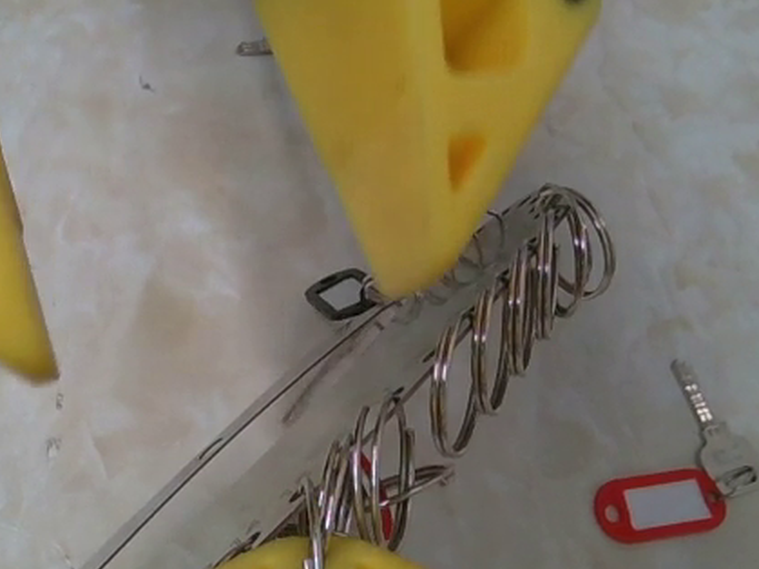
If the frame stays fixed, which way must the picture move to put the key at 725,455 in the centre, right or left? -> left
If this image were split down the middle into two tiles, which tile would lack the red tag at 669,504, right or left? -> left
